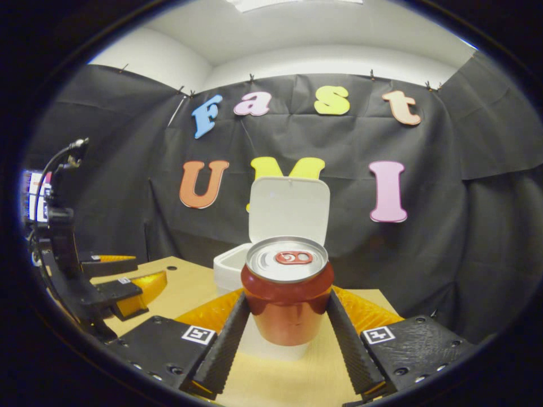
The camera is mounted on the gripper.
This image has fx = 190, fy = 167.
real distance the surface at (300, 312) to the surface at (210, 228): 0.873 m
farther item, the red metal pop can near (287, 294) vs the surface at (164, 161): the surface at (164, 161)
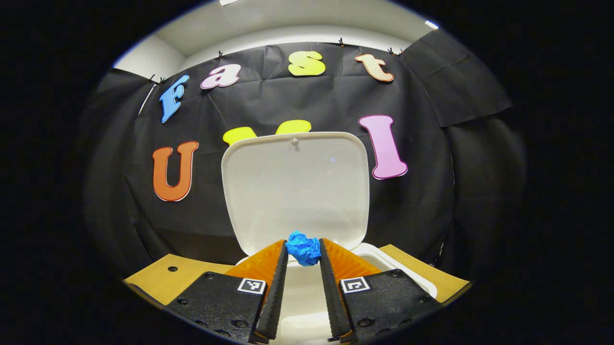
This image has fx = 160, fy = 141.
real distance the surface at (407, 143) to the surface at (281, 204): 0.612 m
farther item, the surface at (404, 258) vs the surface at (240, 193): the surface at (404, 258)
